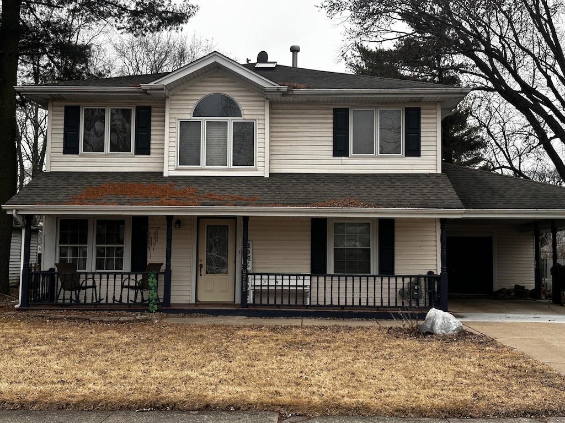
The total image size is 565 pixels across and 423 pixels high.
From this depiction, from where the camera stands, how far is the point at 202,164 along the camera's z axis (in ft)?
41.9

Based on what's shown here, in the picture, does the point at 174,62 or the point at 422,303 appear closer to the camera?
the point at 422,303

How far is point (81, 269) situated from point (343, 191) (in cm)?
656

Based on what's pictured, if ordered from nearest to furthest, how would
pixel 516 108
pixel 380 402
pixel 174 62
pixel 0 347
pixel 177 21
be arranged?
pixel 380 402 → pixel 0 347 → pixel 177 21 → pixel 516 108 → pixel 174 62

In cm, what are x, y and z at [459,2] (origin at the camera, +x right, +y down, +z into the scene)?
(623, -738, 1845)

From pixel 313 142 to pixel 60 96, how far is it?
6300mm

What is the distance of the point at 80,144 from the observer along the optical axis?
13070mm

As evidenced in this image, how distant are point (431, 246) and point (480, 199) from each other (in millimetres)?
1706

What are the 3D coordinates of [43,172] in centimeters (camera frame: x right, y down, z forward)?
(-598, -99, 1311)

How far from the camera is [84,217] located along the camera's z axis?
12.6m

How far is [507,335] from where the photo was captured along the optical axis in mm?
9312

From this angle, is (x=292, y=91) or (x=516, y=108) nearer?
(x=292, y=91)

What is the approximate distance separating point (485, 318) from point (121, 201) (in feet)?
27.7

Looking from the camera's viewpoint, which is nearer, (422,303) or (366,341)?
(366,341)

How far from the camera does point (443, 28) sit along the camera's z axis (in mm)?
18906

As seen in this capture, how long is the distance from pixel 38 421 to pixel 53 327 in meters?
5.26

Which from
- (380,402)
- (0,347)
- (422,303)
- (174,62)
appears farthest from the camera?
(174,62)

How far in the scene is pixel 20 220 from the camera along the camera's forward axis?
12.8 m

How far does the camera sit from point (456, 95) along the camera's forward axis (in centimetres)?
1239

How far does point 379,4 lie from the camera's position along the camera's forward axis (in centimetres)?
1970

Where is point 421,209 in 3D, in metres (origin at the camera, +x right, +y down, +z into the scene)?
(2.99, -0.05, 11.23)

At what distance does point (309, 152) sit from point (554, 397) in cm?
850

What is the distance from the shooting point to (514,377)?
6.38 metres
